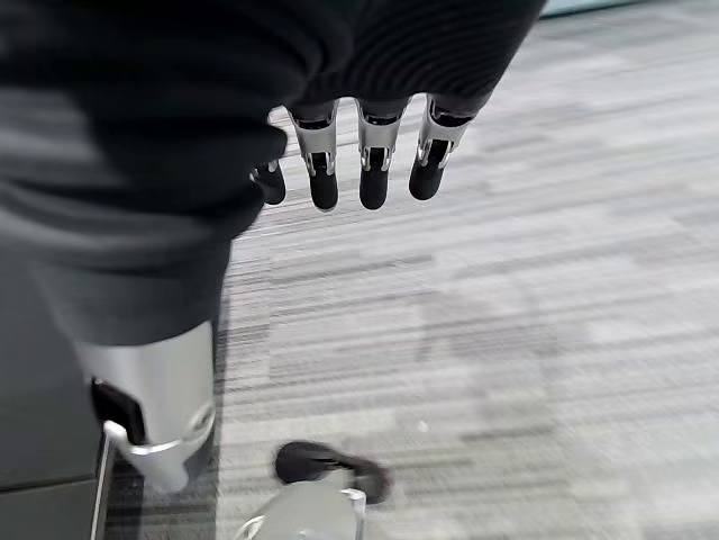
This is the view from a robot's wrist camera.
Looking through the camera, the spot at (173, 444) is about 8.5 centimetres away.
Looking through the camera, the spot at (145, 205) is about 6.1 centimetres away.
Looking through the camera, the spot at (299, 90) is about 7.0 centimetres away.
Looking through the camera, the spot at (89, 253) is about 6.0 centimetres away.
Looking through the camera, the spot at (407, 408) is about 59.6 centimetres away.
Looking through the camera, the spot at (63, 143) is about 5.0 centimetres away.
